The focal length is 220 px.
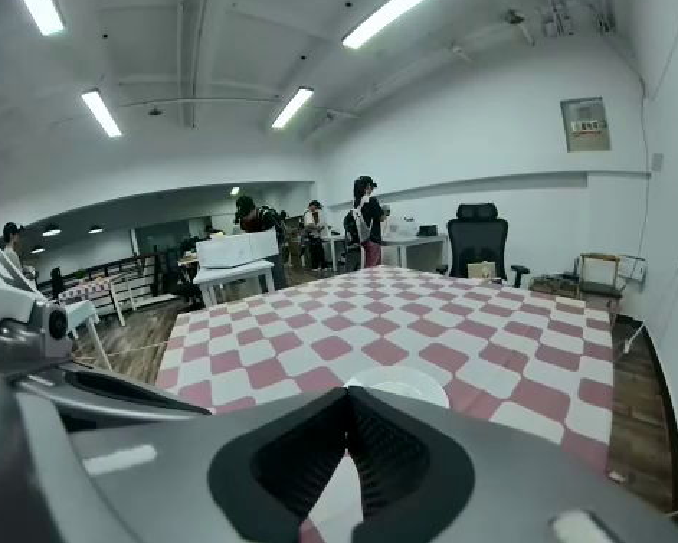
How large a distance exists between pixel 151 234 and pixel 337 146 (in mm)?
4833

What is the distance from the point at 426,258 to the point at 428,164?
1.379 metres

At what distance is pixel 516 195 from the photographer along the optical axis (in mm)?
2008

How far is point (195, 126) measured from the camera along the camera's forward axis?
141.08 inches

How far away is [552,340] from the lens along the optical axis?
316 millimetres

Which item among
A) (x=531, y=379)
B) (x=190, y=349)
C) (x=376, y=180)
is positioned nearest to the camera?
(x=531, y=379)

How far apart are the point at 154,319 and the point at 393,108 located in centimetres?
510.9

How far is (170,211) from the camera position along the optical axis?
456.0cm

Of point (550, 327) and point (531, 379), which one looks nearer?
point (531, 379)

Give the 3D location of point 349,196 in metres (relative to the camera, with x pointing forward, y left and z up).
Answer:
(4.466, -0.203, 1.575)

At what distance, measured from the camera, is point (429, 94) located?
8.138 feet

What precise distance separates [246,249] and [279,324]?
1.460 meters

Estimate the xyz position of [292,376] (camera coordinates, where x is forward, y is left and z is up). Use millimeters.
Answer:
(358, 83, -185)

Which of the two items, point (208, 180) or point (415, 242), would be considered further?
point (208, 180)

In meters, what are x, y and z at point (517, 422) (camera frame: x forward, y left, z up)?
(0.186, -0.222, -0.187)

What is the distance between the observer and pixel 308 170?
4953 mm

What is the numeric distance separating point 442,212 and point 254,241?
2.523 metres

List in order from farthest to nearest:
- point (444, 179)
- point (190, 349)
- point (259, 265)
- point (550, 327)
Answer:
point (444, 179)
point (259, 265)
point (190, 349)
point (550, 327)

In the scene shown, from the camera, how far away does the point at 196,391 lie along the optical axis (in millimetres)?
322

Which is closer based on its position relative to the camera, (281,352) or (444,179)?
(281,352)

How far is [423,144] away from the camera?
2.798 metres

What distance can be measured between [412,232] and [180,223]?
533.2 cm

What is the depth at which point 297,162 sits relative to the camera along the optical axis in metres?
4.790
